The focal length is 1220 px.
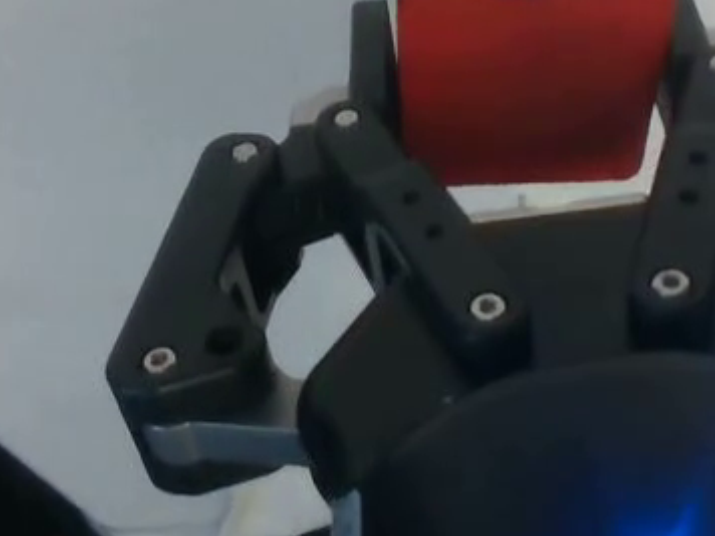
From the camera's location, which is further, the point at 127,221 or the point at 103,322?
the point at 103,322

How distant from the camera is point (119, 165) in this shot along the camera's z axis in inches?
22.23

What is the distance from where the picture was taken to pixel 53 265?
24.76 inches

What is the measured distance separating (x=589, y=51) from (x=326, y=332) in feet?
1.633

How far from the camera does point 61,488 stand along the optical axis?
2.765 feet

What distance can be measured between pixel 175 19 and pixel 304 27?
0.170ft

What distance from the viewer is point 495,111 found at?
0.652ft

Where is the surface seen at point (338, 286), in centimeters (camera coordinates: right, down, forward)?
(-1.0, 0.9, 64.0)

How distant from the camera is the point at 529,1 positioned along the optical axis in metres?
0.182

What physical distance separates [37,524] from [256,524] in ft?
1.272

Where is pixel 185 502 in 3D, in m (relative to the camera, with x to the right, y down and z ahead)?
(-0.119, 0.163, 0.860)

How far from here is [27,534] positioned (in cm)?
116.2

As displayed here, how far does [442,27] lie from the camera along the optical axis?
187 millimetres

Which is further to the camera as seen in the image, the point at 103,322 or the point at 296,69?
the point at 103,322

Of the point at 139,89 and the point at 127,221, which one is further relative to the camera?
the point at 127,221

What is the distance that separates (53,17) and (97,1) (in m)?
0.021

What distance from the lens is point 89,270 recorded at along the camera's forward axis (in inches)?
24.87
